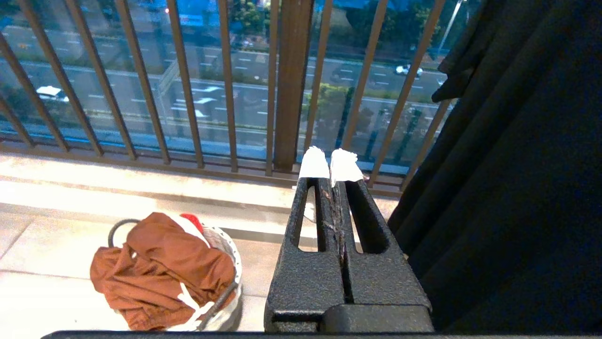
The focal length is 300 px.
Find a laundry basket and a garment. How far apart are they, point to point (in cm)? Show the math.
Laundry basket: at (220, 319), depth ≈ 77.8 cm
Garment: at (166, 266), depth ≈ 75.2 cm
Gap in the image plane ≈ 19.3 cm
Depth gap = 77.8 - 75.2 = 2.6 cm
Total distance = sqrt(gap in the image plane^2 + depth gap^2) = sqrt(19.3^2 + 2.6^2) = 19.5 cm
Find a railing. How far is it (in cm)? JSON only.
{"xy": [254, 164], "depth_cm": 116.9}
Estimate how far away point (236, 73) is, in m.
0.901
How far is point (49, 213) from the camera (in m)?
1.314
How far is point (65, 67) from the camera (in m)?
0.924
